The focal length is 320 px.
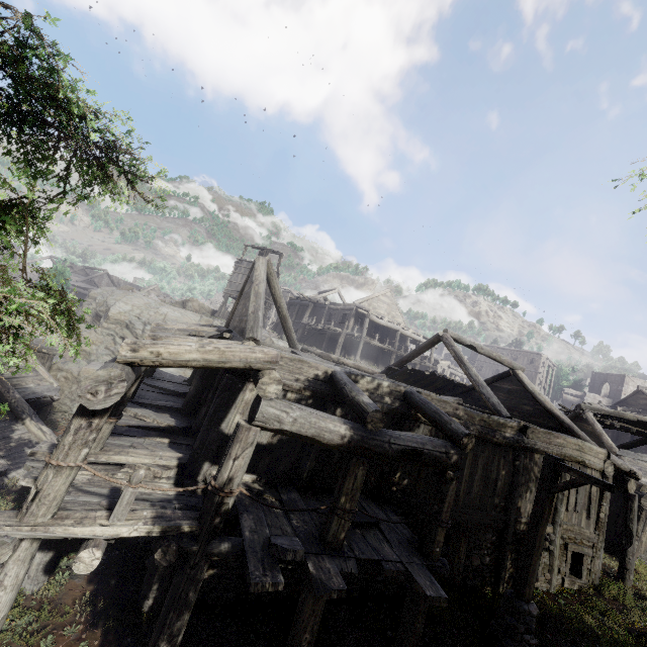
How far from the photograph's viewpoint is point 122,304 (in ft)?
83.8

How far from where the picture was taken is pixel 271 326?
55750 mm

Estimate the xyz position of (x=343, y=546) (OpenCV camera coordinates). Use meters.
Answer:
(0.37, 4.17, 6.06)

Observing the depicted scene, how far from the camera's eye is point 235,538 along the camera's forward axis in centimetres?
532

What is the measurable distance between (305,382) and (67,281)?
3802cm

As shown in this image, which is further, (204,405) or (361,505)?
(204,405)

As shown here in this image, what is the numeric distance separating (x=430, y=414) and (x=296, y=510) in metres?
3.87

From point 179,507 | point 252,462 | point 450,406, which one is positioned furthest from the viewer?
point 450,406

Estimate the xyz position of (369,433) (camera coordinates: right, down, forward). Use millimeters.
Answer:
(885, 2110, 6223)

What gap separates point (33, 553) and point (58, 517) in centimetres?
48

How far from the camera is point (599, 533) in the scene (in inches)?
467

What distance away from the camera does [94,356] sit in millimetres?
23016

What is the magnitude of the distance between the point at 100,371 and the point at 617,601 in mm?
17398

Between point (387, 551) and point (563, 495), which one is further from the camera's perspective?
point (563, 495)

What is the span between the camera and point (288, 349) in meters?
12.9

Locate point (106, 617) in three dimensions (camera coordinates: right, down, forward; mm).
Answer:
(-4197, 5684, 6262)

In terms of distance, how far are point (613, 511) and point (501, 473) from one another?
427 inches

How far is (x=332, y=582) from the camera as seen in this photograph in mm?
5051

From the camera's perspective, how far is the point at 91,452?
21.9 feet

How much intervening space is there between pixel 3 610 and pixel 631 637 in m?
14.2

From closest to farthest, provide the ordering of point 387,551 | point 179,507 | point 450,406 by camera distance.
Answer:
point 179,507, point 387,551, point 450,406

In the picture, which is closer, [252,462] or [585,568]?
[252,462]

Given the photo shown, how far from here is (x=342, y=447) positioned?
5953 millimetres
